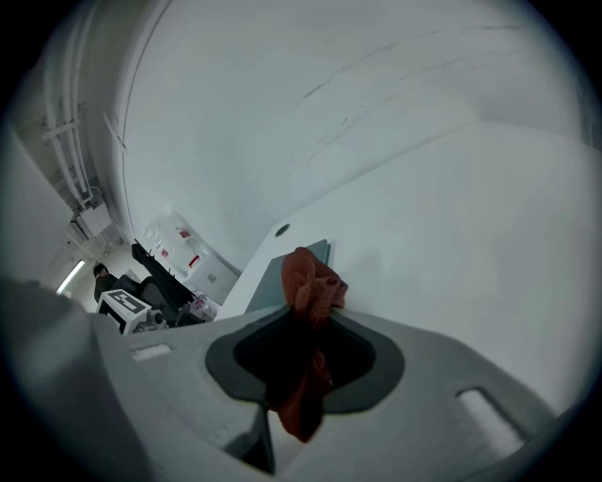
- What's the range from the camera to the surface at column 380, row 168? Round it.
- around 16 in
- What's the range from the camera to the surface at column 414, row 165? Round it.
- around 11 in
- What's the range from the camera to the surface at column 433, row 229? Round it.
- around 6 in
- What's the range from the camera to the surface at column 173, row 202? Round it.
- around 33 in
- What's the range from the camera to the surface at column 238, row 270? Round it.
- around 44 in
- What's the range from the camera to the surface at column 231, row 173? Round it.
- around 23 in
